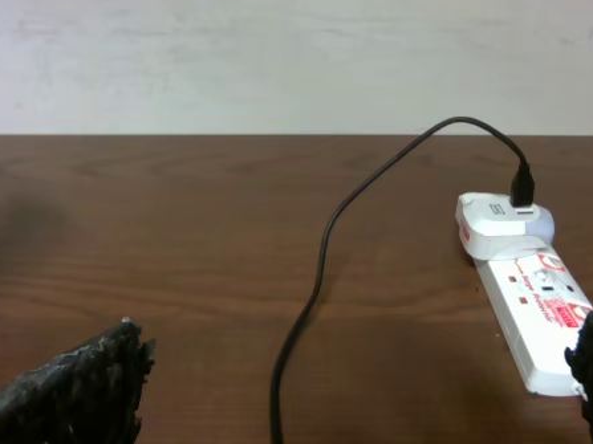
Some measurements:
Advance the TCP 84 mm along its approach direction: would it remain short of the white adapter? Yes or no?
Answer: yes
In which direction and by how much should the end effector translate sideways to align with the white adapter (millimetres)? Roughly is fine.
Answer: 132 to the right
